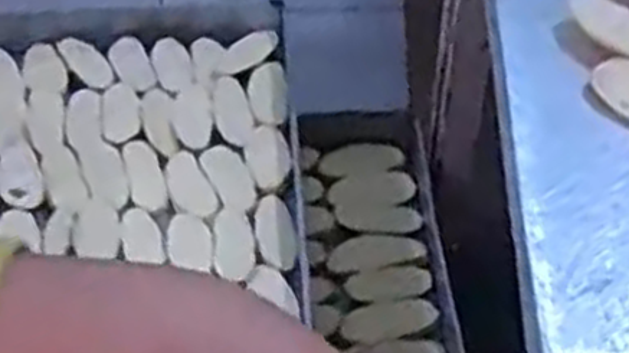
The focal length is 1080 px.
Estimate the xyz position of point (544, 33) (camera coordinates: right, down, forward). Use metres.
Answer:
(0.150, -0.092, 0.723)

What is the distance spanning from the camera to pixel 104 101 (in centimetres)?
112.7

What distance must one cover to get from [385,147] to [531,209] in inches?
22.03

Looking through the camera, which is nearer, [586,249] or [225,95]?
[586,249]

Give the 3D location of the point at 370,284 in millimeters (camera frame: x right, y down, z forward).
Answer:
(54, 105, 1044)

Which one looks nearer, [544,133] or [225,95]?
[544,133]

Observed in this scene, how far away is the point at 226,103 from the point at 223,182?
0.362 feet

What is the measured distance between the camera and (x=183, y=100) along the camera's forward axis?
3.712 ft

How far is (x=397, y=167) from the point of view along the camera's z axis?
1.149 m

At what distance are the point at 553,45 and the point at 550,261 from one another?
0.184m

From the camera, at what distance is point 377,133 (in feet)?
3.825

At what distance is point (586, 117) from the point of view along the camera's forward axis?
2.179 feet

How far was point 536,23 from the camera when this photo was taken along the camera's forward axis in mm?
726

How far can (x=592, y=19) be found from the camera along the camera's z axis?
72.8cm

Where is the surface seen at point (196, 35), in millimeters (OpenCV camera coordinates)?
(-130, -153, 1184)

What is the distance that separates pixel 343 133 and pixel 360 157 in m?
0.032

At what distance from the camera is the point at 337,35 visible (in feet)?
5.509

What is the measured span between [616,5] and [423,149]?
393 mm

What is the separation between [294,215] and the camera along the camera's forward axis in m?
1.052

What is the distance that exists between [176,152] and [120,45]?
0.178 m
